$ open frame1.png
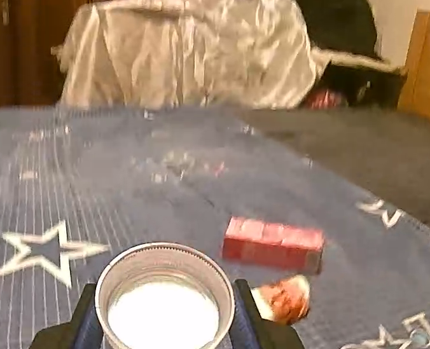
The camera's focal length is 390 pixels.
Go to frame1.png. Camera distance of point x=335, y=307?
0.401m
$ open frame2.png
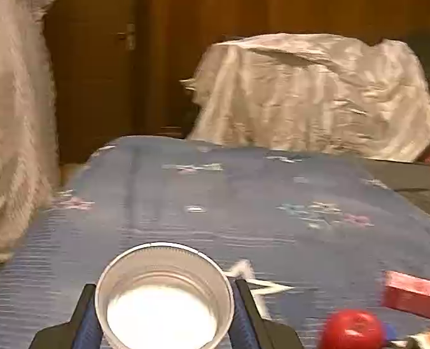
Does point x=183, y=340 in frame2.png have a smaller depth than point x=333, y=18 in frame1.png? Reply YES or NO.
YES
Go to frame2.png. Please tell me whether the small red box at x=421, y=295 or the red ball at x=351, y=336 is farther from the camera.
the small red box
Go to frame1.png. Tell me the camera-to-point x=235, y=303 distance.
0.106m
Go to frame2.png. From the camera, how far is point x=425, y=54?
1.825m
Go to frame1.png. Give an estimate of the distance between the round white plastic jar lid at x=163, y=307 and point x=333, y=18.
2.046m
